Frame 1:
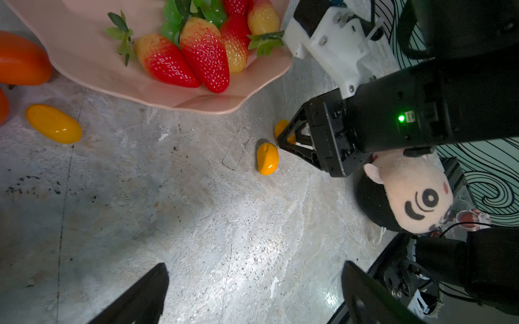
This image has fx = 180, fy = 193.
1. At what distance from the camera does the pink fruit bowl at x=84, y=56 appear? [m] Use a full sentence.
Looking through the camera, the pink fruit bowl at x=84, y=56 is about 0.143 meters away.
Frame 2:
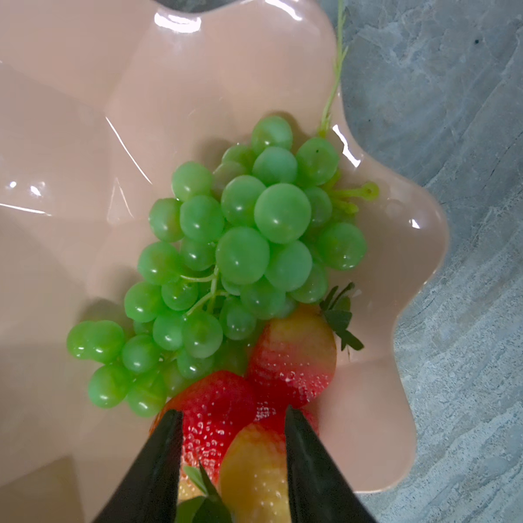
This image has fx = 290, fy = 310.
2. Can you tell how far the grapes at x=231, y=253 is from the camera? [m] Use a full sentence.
The grapes at x=231, y=253 lie at roughly 0.097 meters from the camera.
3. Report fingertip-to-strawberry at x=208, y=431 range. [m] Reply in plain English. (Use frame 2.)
Straight-line range from the fingertips to the strawberry at x=208, y=431: 0.035 meters.
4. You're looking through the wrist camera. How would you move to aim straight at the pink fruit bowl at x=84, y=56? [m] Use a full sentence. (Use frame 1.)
To point right at the pink fruit bowl at x=84, y=56, I need to shift 0.132 meters to the left and 0.096 meters up.
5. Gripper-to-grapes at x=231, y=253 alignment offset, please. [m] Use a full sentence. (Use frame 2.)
Lining up the fingers on the grapes at x=231, y=253 means moving them 0.002 meters to the right and 0.045 meters up.
